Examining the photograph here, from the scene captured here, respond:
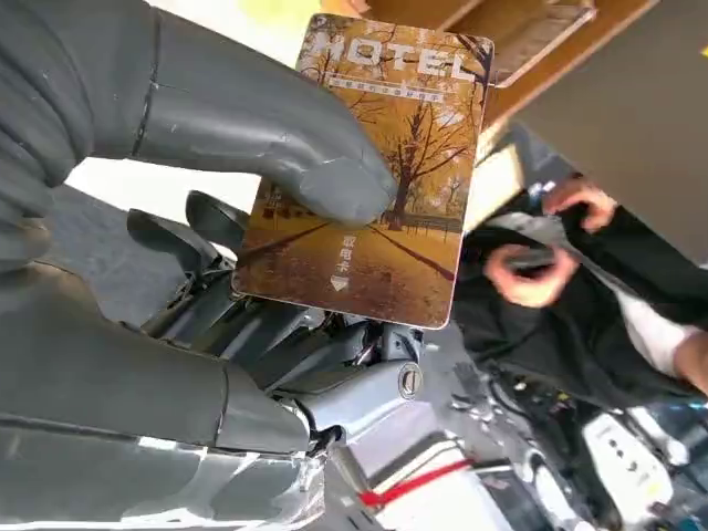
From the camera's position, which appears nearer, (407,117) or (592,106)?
(407,117)

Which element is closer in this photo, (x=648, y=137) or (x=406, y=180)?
(x=406, y=180)

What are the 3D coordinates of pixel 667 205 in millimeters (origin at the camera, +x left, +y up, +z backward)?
(-241, 47, -353)

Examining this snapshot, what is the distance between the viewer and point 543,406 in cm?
198.9

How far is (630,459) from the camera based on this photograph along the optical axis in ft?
5.70

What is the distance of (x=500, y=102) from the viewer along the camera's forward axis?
0.25m

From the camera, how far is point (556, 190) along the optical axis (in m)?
0.67

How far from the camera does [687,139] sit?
36.7 centimetres

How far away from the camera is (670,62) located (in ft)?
1.32

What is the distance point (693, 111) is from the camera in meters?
0.38

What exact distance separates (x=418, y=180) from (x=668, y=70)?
409 mm

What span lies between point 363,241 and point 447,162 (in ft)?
0.10

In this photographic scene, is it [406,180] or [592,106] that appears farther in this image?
[592,106]

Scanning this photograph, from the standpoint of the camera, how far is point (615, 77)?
1.397 ft

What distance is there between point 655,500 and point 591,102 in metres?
1.82

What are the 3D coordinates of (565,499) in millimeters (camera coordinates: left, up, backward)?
(-795, -878, -1736)

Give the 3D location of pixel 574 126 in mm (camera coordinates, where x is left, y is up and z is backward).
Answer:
(-203, 128, -428)

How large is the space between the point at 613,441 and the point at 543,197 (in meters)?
1.53

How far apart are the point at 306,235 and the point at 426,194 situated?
32mm

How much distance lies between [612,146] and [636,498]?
1785mm

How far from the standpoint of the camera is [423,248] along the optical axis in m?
0.12
